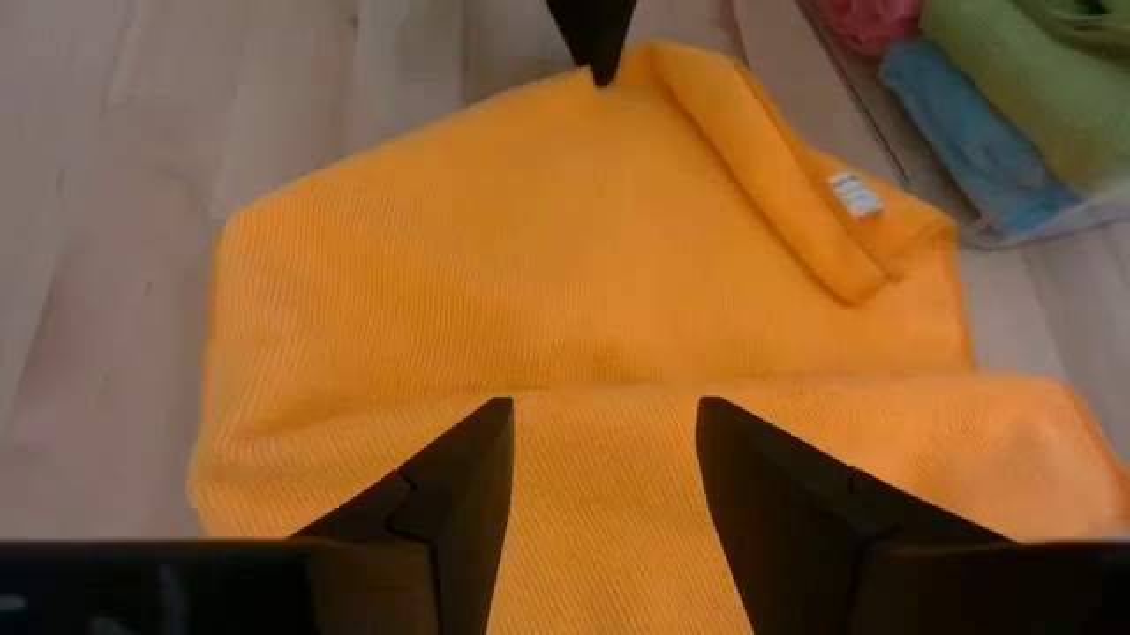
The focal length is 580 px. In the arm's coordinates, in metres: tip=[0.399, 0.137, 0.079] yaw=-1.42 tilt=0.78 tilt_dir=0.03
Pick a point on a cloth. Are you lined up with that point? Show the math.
Cloth: pixel (590, 254)
Going straight down, the gripper lands at: (565, 477)
Error right in the picture ≈ 0.012 m
Error up in the picture ≈ 0.085 m
Picture right, in the arm's axes = (cos(yaw), sin(yaw)) = (cos(-1.42), sin(-1.42)) = (0.150, -0.989)
Picture up, in the arm's axes = (-sin(yaw), cos(yaw)) = (0.989, 0.150)
Move = error right · picture right + error up · picture up = 0.012 · (0.150, -0.989) + 0.085 · (0.989, 0.150) = (0.086, 0.001) m
New position = tip + move = (0.399, 0.137) + (0.086, 0.001) = (0.485, 0.138) m
Length of the move = √(0.086² + 0.001²) = 0.086 m
Lined up (within 0.02 m)? 0.086 ≥ 0.02, so no
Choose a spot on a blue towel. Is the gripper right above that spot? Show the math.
Blue towel: pixel (1007, 179)
Going straight down, the gripper lands at: (565, 477)
Error right in the picture ≈ 0.184 m
Error up in the picture ≈ 0.122 m
Picture right, in the arm's axes = (cos(yaw), sin(yaw)) = (cos(-1.42), sin(-1.42)) = (0.150, -0.989)
Picture up, in the arm's axes = (-sin(yaw), cos(yaw)) = (0.989, 0.150)
Move = error right · picture right + error up · picture up = 0.184 · (0.150, -0.989) + 0.122 · (0.989, 0.150) = (0.148, -0.164) m
New position = tip + move = (0.399, 0.137) + (0.148, -0.164) = (0.547, -0.027) m
Length of the move = √(0.148² + (-0.164)²) = 0.221 m
Lined up (within 0.02 m)? 0.221 ≥ 0.02, so no
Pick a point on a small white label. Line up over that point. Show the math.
Small white label: pixel (860, 201)
Going straight down, the gripper lands at: (565, 477)
Error right in the picture ≈ 0.120 m
Error up in the picture ≈ 0.109 m
Picture right, in the arm's axes = (cos(yaw), sin(yaw)) = (cos(-1.42), sin(-1.42)) = (0.150, -0.989)
Picture up, in the arm's axes = (-sin(yaw), cos(yaw)) = (0.989, 0.150)
Move = error right · picture right + error up · picture up = 0.120 · (0.150, -0.989) + 0.109 · (0.989, 0.150) = (0.126, -0.102) m
New position = tip + move = (0.399, 0.137) + (0.126, -0.102) = (0.525, 0.035) m
Length of the move = √(0.126² + (-0.102)²) = 0.162 m
Already lined up (within 0.02 m)? 0.162 ≥ 0.02, so no
